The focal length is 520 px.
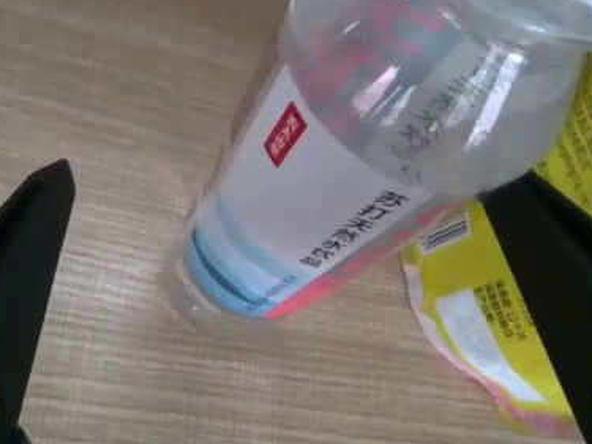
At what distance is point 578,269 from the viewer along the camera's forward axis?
9.1 cm

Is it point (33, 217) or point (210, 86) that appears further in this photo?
point (210, 86)

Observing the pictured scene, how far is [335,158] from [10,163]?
0.554ft

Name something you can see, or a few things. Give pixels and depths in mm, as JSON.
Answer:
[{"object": "bottle", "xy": [362, 139], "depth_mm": 92}]

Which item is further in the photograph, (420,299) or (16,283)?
(420,299)

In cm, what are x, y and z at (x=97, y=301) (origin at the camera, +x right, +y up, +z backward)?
(-8.2, -3.3, -20.5)

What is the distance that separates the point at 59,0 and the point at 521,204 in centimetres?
23.6

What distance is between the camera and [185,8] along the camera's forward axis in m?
0.271

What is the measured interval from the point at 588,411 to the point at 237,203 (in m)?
0.083

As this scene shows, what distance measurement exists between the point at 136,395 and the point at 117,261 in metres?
0.055

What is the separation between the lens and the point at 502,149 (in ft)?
0.316

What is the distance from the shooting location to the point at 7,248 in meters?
0.084

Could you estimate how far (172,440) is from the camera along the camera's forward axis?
0.202 m

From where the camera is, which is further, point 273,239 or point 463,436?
point 463,436

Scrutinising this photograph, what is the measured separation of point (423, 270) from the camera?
0.264 m

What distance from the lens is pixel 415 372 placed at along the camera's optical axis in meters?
0.260

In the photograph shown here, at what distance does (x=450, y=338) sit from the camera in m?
0.256

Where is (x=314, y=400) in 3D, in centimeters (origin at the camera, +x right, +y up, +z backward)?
(0.8, -7.9, -23.3)
